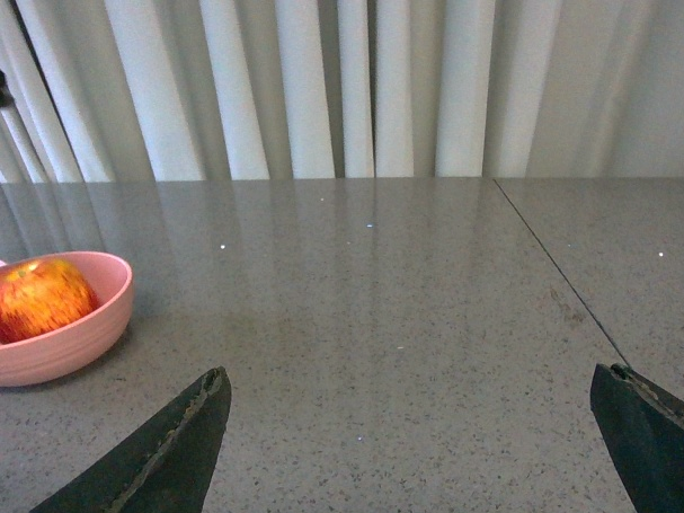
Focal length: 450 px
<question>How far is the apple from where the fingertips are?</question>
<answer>approx. 32 centimeters</answer>
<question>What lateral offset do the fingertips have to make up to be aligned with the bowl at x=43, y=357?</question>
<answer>left by 22 centimeters</answer>
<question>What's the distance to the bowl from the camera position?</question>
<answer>approx. 30 centimeters</answer>
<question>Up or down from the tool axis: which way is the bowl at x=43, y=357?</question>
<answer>down</answer>
